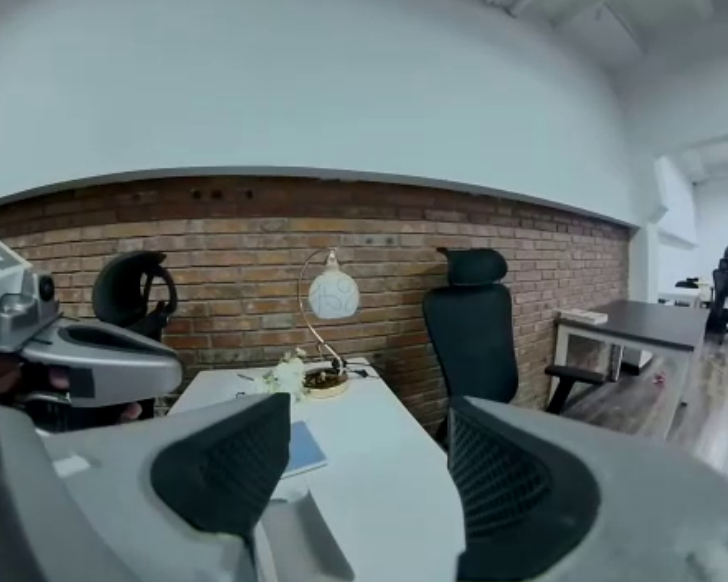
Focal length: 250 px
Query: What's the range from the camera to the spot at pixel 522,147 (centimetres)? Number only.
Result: 98.8
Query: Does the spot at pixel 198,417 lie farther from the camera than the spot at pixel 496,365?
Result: Nope
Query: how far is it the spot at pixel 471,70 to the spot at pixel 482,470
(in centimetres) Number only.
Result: 144.7
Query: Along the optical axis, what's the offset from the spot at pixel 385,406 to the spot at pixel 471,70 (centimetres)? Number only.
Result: 27.1
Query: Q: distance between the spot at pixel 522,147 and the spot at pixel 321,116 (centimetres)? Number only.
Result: 96.9
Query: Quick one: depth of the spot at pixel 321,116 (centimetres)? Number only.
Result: 72.7
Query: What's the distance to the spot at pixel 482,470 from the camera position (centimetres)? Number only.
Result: 6.9
